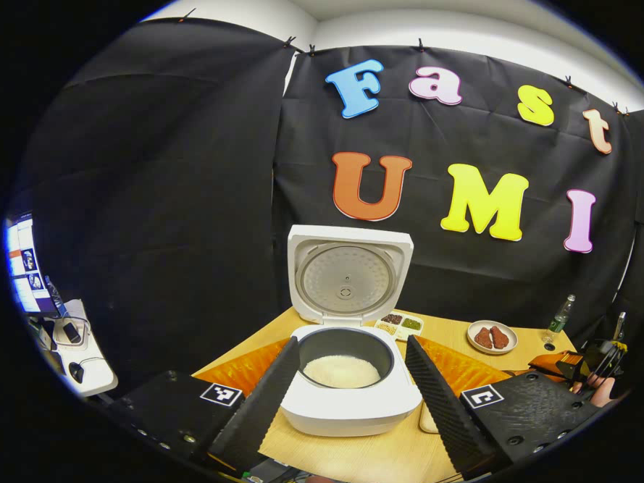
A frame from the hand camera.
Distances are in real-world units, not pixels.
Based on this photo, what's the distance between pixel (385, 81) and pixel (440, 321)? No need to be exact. 108 cm.
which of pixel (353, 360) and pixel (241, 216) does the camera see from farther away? Pixel (241, 216).
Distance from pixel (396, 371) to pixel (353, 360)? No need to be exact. 16 cm.
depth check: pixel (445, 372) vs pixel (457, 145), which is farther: Pixel (457, 145).
